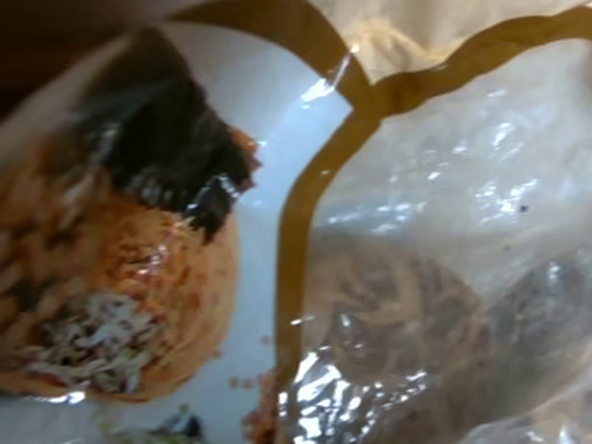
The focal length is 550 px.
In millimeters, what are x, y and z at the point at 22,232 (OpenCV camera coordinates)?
(-30, 1, 67)

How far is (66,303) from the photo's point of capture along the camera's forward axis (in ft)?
0.226

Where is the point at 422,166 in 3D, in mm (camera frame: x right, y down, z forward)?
(19, -9, 82)

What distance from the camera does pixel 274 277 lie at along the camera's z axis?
78 mm

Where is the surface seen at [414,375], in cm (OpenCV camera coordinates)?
(1.9, 2.5, 8.7)

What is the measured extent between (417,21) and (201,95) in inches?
1.30

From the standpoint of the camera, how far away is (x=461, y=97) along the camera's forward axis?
0.080 m

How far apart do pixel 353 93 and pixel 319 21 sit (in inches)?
0.40

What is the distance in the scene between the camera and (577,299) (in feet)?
0.315

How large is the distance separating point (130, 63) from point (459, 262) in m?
0.056

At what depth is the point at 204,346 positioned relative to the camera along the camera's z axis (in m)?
0.076

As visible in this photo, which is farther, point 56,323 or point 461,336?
point 461,336

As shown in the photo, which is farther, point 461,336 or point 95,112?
point 461,336

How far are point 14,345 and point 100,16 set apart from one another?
0.042 metres

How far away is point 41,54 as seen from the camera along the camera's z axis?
75 mm

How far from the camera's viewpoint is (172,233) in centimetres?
7.0

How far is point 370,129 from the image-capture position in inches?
3.03

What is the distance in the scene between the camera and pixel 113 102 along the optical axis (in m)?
0.068

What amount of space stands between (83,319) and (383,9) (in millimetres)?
56
